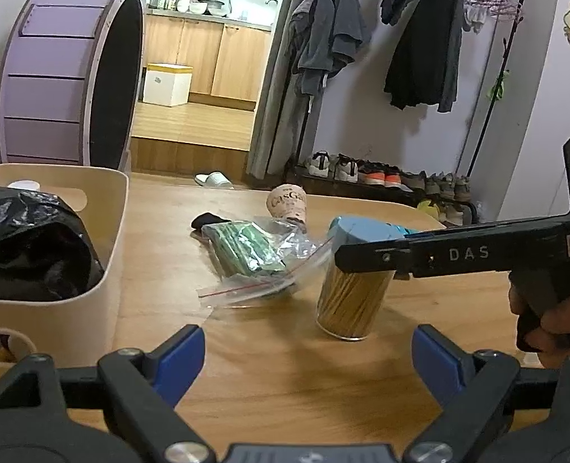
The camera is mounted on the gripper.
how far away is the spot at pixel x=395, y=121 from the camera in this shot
216.6 centimetres

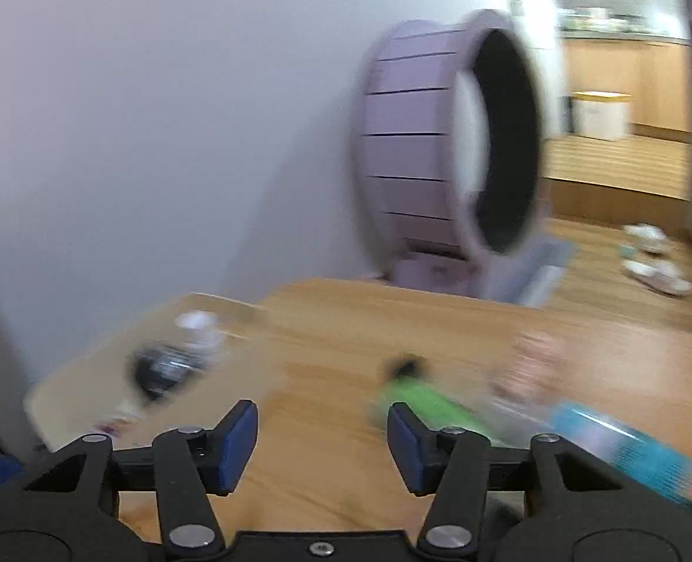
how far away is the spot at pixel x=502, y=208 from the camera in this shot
157.1 centimetres

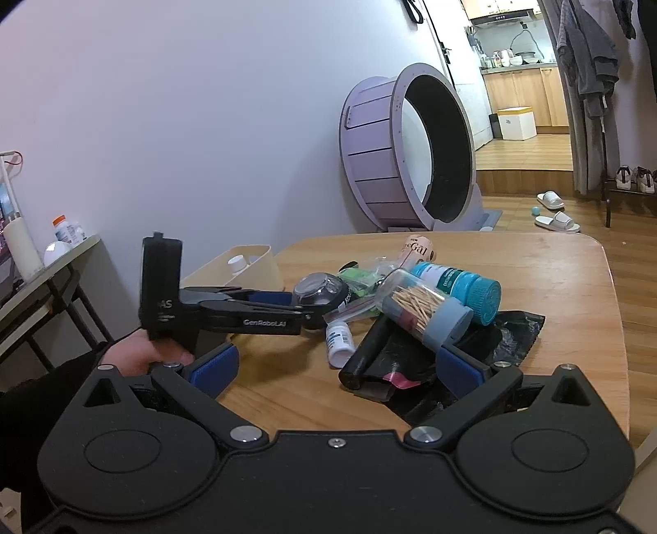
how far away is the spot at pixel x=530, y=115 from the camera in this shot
231.8 centimetres

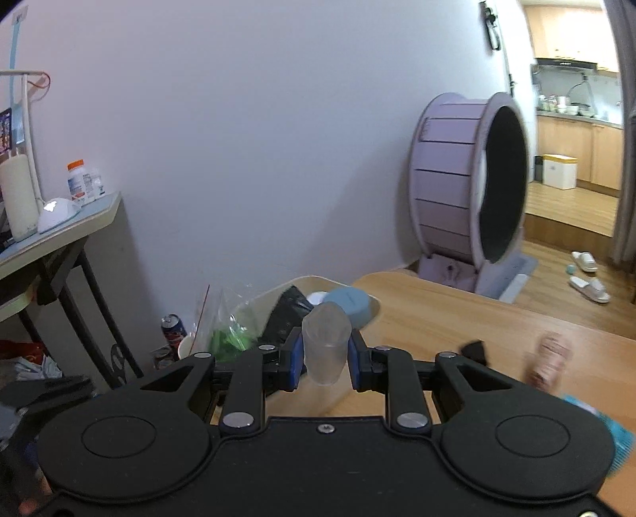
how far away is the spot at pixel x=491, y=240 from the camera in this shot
137.4 centimetres

